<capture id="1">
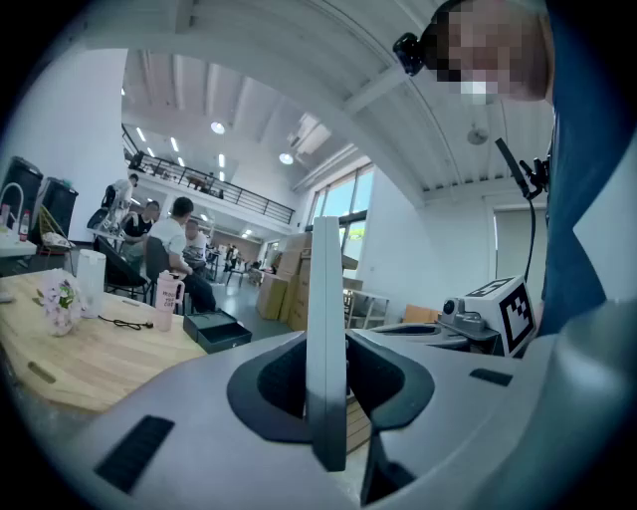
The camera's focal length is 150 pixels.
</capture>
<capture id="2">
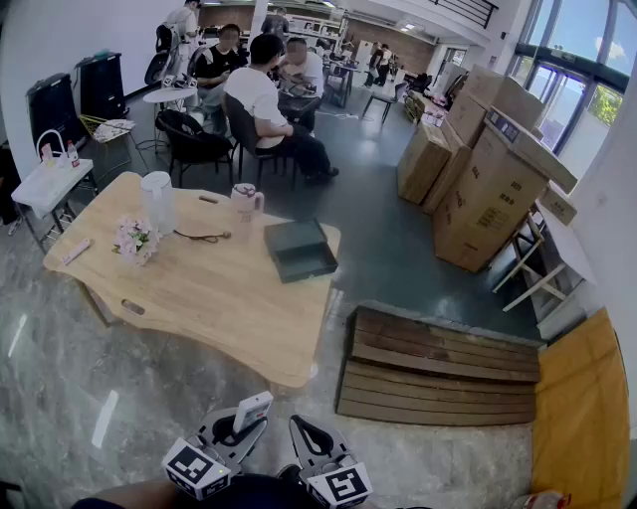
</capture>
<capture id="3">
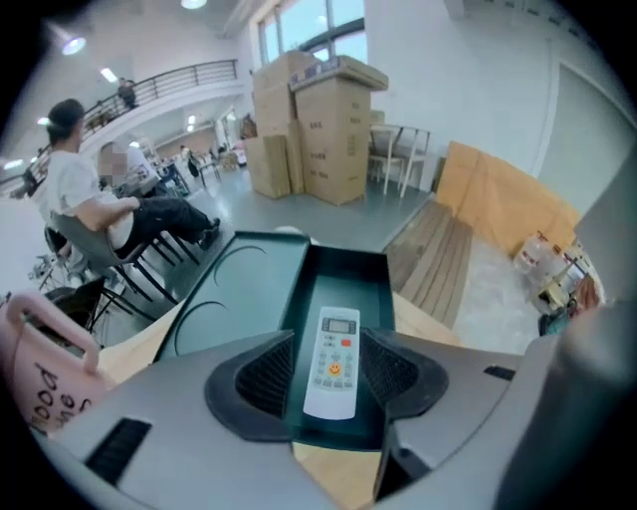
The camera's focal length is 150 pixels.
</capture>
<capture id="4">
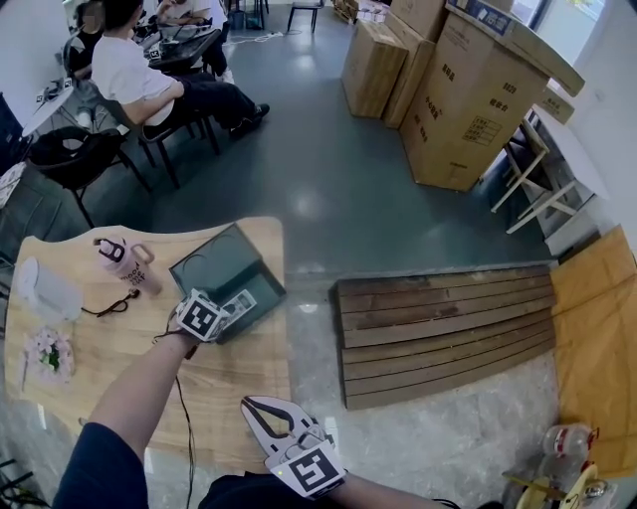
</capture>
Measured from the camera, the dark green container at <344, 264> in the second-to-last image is 0.26 metres away.
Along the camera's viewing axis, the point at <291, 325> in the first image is 2.11 metres out.
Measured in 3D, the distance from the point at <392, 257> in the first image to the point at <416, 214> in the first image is 0.90 metres.
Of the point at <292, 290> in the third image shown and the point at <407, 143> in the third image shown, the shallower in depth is the point at <292, 290> in the third image shown.
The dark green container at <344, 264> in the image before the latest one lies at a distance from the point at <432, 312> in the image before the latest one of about 0.92 metres.
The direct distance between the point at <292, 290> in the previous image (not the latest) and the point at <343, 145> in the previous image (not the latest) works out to 1.38 metres.
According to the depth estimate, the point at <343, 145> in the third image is 1.12 metres from the camera.
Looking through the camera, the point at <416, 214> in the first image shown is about 2.36 metres away.
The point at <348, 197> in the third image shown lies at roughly 1.51 metres from the camera.
